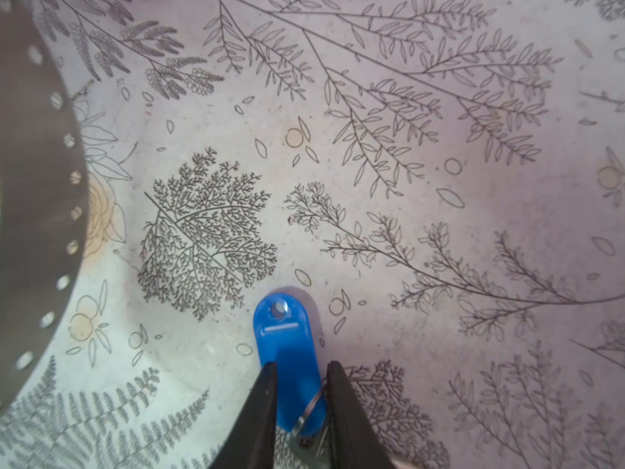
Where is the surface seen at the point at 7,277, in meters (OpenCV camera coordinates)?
(-0.130, 0.017, 0.107)

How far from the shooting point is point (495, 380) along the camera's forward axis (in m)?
0.100

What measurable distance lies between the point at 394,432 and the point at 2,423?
0.159 metres

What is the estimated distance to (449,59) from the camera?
10.4cm

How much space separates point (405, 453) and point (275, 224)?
9.3 centimetres

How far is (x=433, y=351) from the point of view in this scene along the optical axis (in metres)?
0.101

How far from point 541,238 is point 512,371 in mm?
46

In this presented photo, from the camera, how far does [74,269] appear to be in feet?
0.349

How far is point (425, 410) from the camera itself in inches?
3.94

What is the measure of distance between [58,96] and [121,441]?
13.8 centimetres

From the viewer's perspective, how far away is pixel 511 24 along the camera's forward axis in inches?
4.06

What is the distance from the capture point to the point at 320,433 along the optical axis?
3.98 inches

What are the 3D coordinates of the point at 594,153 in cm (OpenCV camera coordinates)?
(10.4, -2.8, 10.1)

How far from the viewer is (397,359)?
10.1cm

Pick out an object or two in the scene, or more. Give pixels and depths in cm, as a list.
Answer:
- keys (286, 337): 9.8 cm
- bench (459, 183): 10.2 cm
